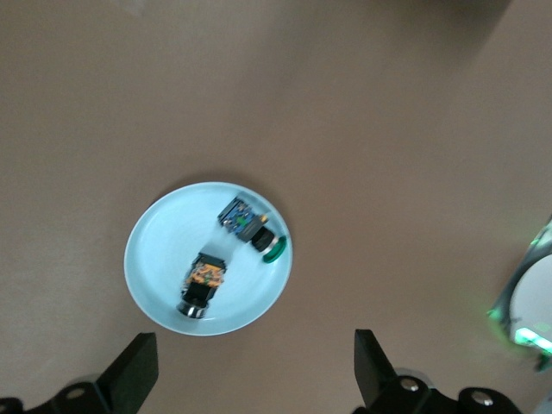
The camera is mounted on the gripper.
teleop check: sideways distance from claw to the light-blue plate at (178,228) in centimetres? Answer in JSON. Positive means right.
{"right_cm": -10.2}
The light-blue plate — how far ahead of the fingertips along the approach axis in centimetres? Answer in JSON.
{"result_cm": 21.4}
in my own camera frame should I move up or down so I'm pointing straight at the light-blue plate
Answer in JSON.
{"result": "up"}
